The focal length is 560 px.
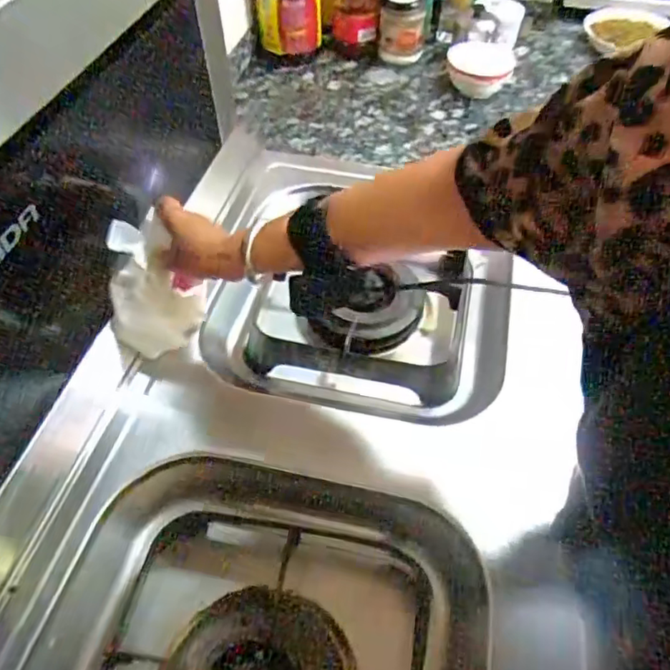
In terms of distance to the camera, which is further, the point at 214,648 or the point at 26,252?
the point at 26,252

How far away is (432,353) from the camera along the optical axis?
0.731 m

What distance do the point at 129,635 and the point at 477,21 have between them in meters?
1.090

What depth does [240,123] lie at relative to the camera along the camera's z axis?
0.962 meters

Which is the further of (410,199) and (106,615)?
(106,615)

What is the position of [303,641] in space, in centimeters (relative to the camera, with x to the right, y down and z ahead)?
(-2.5, 25.3, 49.0)

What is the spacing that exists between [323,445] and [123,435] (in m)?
0.222

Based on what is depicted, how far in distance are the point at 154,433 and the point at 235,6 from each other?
2.550ft

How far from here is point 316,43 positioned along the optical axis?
1064mm

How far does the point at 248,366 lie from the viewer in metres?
0.688

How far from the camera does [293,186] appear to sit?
0.836 metres

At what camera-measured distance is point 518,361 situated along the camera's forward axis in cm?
53.7

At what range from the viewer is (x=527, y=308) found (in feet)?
1.680

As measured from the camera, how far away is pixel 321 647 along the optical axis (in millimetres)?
490

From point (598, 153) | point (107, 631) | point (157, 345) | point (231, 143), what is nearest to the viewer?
point (598, 153)

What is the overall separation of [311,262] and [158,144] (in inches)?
16.96

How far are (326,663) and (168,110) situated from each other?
672 millimetres

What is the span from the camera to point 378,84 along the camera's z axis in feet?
3.412

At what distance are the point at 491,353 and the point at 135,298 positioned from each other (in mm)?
391

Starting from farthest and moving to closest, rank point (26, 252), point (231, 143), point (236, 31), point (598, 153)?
point (236, 31)
point (231, 143)
point (26, 252)
point (598, 153)

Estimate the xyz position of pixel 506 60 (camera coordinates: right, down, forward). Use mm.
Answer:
(351, -564, 1101)

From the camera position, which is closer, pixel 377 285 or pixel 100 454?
pixel 377 285

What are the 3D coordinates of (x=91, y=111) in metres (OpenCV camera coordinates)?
(-0.318, -0.297, 0.747)
